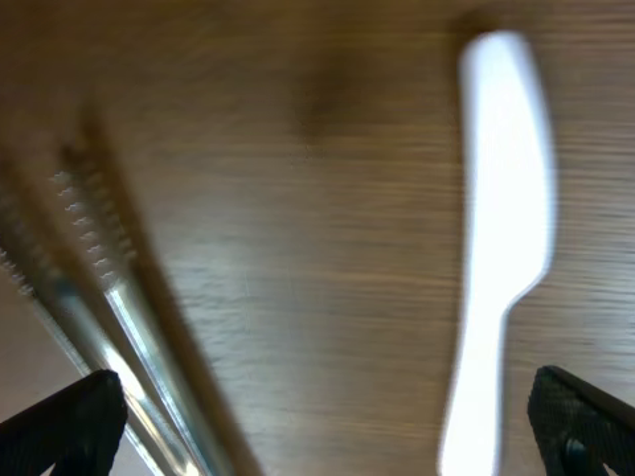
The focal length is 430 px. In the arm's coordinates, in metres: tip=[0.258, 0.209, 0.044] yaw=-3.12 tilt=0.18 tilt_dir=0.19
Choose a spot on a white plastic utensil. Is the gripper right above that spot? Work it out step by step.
White plastic utensil: at (509, 176)
Spot straight below the gripper: (358, 267)
Gap right in the image: about 0.041 m
Gap up in the image: about 0.035 m
Image right, in the arm's axes = (cos(yaw), sin(yaw)) = (cos(-3.12), sin(-3.12)) = (-1.000, -0.022)
Image up, in the arm's axes = (-sin(yaw), cos(yaw)) = (0.022, -1.000)
Move = gap right * image right + gap up * image up = 0.041 * (-1.000, -0.022) + 0.035 * (0.022, -1.000) = (-0.040, -0.036) m
Goal = tip + move = (0.258, 0.209) + (-0.040, -0.036) = (0.218, 0.173) m
Distance to move = sqrt((-0.040)^2 + (-0.036)^2) = 0.054 m
Lined up (within 0.02 m)? 0.054 >= 0.02, so no
